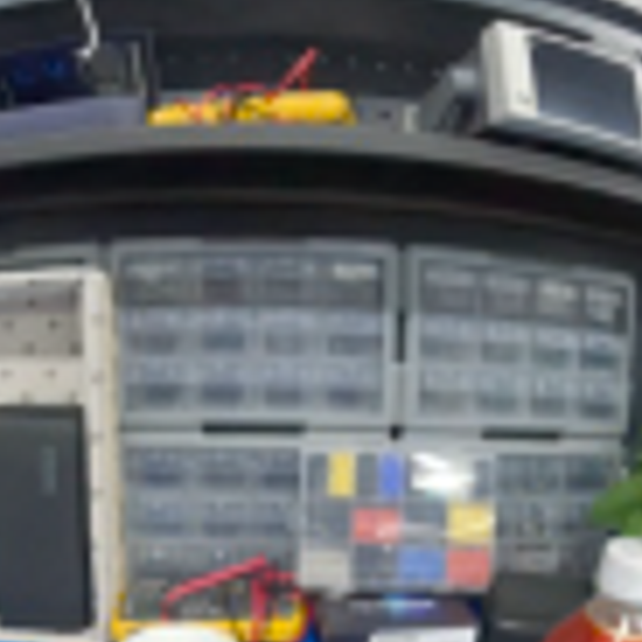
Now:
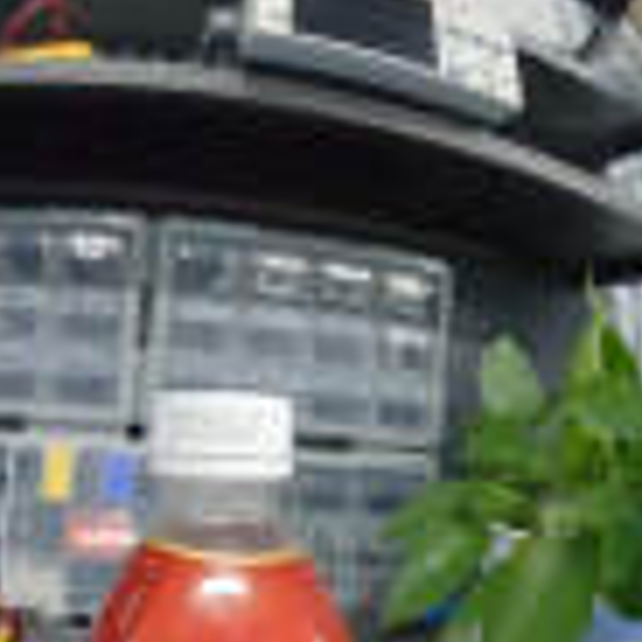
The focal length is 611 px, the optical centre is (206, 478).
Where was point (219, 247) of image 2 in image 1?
[459, 273]
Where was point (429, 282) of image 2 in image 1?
[619, 294]
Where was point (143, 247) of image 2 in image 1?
[395, 274]
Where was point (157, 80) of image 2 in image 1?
[425, 151]
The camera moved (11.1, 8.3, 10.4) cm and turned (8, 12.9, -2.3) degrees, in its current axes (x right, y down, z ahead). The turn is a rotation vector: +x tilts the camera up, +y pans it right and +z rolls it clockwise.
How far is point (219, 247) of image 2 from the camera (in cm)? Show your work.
In image 1: (459, 273)
Lens distortion: too large to triangulate
Estimated depth ≈ 49.5 cm
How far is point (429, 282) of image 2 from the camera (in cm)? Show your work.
In image 1: (619, 294)
Lens distortion: too large to triangulate
Estimated depth ≈ 53.1 cm
